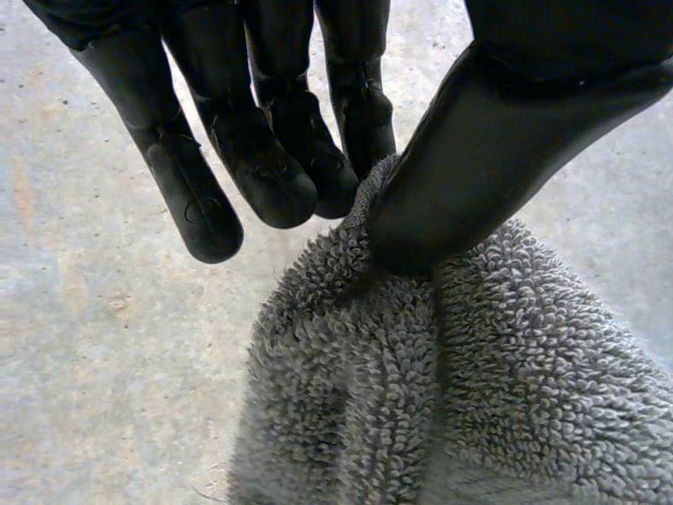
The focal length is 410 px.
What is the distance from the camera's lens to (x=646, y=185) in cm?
105.3

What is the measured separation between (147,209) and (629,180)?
1113mm

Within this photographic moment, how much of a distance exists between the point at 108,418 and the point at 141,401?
0.045 meters

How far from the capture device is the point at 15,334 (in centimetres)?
56.0

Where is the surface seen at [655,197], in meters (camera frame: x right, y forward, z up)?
(0.823, 1.058, 0.152)

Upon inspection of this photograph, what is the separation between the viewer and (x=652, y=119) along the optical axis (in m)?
1.110

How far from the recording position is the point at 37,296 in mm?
577

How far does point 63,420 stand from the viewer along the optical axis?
557 mm

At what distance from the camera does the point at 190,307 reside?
641mm

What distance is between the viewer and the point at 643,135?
1085 mm

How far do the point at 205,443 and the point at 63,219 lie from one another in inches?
15.49

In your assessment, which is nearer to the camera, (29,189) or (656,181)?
(29,189)

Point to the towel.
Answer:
[473,368]

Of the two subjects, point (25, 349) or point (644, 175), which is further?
point (644, 175)

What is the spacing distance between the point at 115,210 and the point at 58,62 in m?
0.257

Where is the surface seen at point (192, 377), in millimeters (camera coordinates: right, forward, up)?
(-218, 621, -183)

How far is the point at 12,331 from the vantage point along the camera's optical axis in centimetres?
55.8
